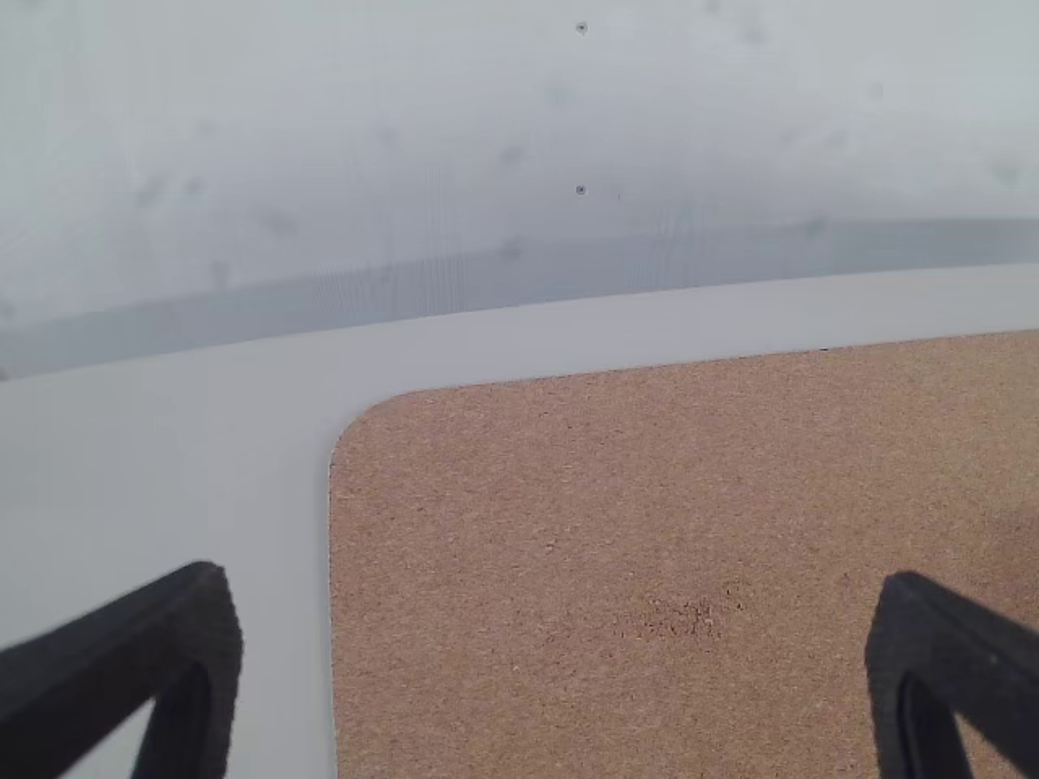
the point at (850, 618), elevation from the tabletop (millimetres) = 0
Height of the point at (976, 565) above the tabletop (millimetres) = 0
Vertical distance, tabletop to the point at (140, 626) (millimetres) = 222
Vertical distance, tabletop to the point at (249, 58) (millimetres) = 18
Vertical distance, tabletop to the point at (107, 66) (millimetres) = 41
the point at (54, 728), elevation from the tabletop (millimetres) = 231
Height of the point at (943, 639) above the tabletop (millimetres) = 215
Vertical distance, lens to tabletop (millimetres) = 291
